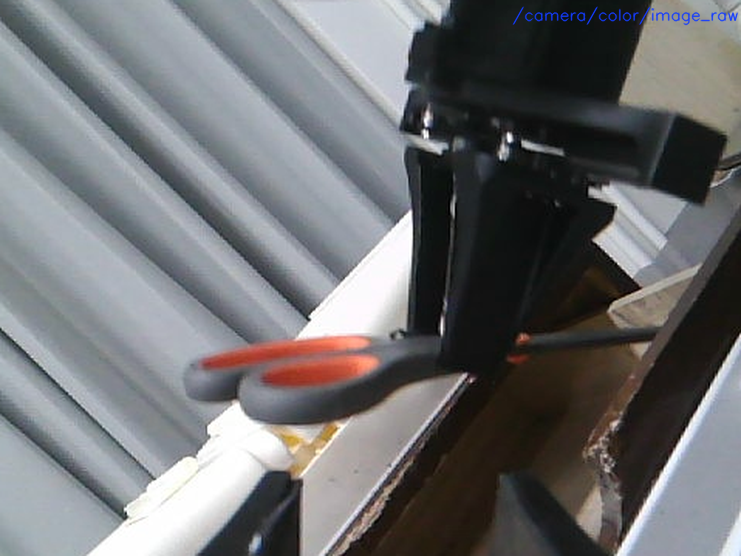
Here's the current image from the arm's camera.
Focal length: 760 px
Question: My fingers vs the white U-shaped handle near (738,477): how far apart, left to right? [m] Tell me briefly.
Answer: From here, 0.105 m right.

